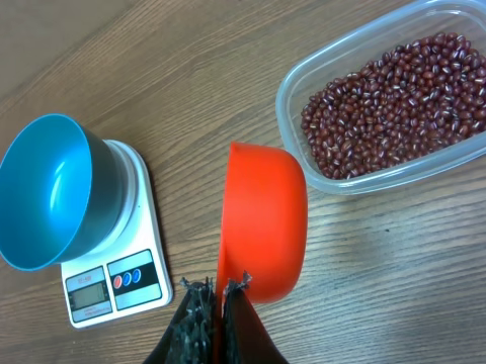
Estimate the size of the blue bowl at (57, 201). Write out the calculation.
Actual size ≈ 16.3 cm
Edges: (8, 262), (96, 136)
Size in pixels = √((96 − 8)² + (262 − 136)²) = 154 px
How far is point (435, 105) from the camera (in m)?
0.245
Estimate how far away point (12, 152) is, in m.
0.383
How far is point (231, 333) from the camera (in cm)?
6.6
